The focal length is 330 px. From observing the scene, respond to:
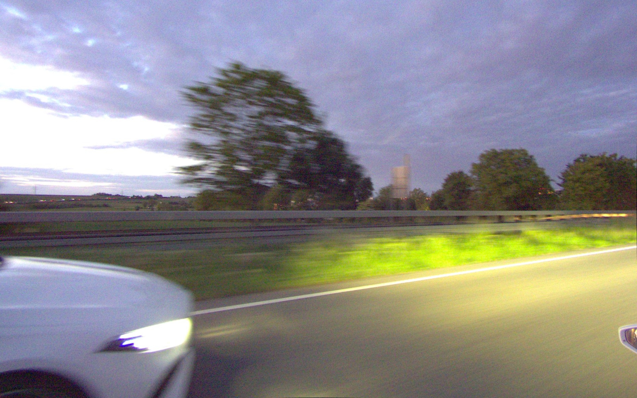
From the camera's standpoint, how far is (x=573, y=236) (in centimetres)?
1232

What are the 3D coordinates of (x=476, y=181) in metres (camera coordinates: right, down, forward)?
(23.97, -3.00, 50.22)

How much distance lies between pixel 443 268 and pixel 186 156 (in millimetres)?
18345

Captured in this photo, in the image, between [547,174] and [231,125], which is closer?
[231,125]

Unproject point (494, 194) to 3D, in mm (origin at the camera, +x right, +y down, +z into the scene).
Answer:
(26310, -1045, 49598)

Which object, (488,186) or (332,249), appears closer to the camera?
(332,249)

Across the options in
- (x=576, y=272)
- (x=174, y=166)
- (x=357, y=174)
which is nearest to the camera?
(x=576, y=272)

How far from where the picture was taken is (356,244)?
8.53m

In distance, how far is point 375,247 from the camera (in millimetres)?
8345

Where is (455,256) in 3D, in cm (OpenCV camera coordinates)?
(345, 136, 837)

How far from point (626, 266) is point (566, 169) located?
48432 millimetres

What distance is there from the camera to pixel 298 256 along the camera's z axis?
7821mm

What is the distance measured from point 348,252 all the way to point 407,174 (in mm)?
20291

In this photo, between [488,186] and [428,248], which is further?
[488,186]

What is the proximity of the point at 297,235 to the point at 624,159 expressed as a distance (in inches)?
2464

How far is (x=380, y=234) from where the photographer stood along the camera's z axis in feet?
30.0

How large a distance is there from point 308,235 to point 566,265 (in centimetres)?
631

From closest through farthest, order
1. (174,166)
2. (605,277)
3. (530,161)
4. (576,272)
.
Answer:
(605,277) < (576,272) < (174,166) < (530,161)

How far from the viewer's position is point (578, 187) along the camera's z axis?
4403 cm

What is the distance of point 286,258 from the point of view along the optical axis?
6892 millimetres

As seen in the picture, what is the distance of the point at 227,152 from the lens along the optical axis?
20.3 meters

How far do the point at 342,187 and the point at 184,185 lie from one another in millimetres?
11499

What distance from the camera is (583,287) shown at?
19.1 ft
